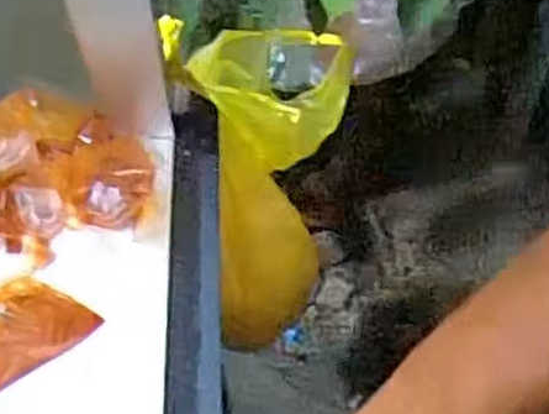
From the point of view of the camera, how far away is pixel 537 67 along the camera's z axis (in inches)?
51.90

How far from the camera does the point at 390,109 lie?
1333mm

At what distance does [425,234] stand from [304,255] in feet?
1.954

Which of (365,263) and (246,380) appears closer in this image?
(246,380)

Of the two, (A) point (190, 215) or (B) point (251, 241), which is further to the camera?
(B) point (251, 241)

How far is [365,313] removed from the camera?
4.949ft

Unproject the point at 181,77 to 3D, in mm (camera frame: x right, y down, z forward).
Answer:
(-71, -100, 651)

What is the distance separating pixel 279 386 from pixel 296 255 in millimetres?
455

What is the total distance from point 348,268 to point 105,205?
3.169 feet

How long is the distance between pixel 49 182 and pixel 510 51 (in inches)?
34.26

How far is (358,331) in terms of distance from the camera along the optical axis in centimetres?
147.8

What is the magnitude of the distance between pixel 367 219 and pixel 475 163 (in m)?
0.207

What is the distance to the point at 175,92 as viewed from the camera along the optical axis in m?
0.643

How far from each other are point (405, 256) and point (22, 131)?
40.69 inches

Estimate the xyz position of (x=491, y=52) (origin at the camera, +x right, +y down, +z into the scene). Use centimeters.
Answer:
(31.4, -22.4, 125.7)

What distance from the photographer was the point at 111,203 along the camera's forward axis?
0.574 metres

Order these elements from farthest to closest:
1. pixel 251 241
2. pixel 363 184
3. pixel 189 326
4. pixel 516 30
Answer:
pixel 363 184 → pixel 516 30 → pixel 251 241 → pixel 189 326

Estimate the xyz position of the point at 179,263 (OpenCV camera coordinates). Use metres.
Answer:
(-0.066, 0.039, 0.588)

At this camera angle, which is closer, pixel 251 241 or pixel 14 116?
pixel 14 116

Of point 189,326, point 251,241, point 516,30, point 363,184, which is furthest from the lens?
point 363,184

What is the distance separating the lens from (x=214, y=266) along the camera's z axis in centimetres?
61.3

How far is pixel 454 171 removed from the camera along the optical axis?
1500mm

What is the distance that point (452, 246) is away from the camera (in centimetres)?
154.7
